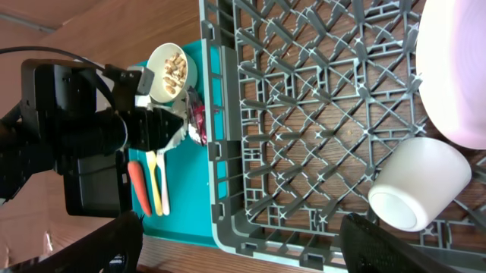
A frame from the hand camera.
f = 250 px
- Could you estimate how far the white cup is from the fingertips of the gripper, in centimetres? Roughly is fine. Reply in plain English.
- It measures 22 centimetres.
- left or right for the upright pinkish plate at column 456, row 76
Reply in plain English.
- Right for the upright pinkish plate.
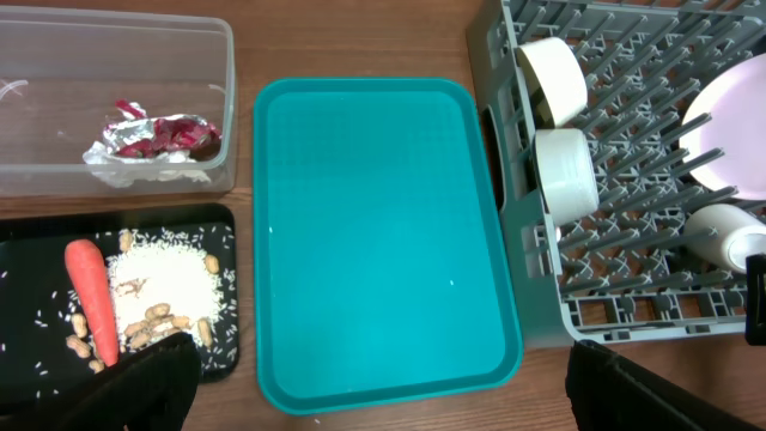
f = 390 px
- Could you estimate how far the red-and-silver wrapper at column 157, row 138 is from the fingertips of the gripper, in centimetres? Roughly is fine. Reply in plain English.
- It measures 42 centimetres.
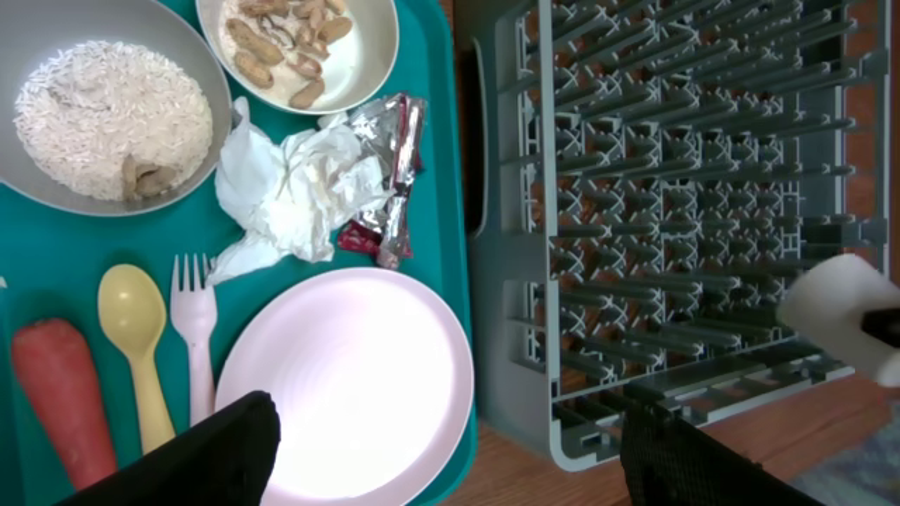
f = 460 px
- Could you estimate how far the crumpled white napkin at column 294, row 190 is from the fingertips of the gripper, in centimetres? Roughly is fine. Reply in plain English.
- It measures 23 centimetres.
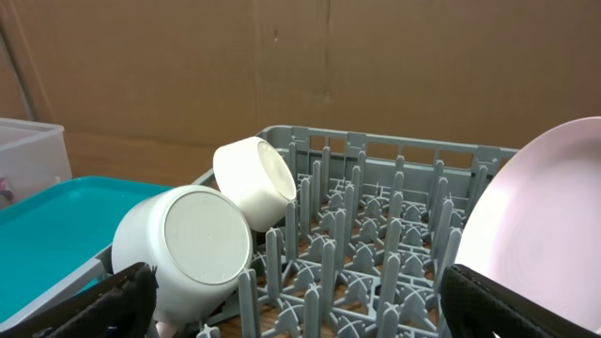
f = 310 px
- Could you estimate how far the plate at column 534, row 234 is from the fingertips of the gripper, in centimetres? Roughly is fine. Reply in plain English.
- It measures 25 centimetres.
